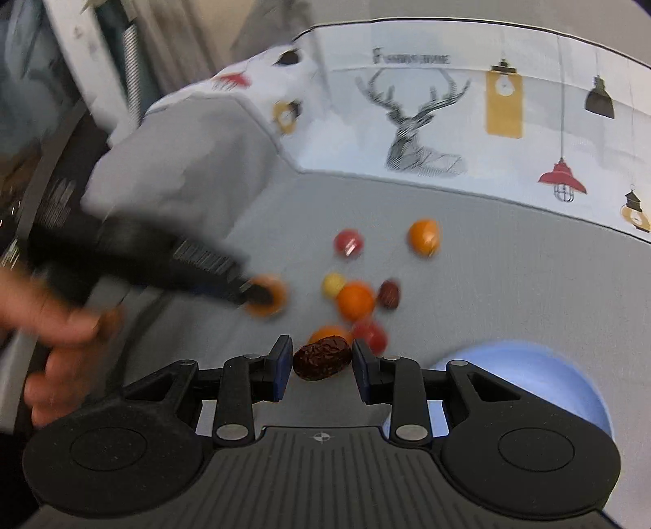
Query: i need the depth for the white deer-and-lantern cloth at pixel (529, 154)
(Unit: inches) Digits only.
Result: 13.6
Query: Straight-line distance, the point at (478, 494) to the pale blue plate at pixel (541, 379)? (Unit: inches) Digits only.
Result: 8.8
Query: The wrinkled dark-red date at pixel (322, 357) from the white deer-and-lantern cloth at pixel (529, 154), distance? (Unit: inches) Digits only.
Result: 16.6
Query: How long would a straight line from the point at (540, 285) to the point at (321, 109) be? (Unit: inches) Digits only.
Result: 18.1
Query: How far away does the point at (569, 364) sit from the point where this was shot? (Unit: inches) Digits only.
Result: 7.0
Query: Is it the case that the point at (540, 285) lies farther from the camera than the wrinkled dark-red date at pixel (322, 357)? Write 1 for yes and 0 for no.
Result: 1
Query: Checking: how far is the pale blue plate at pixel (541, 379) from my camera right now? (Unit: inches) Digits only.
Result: 7.5
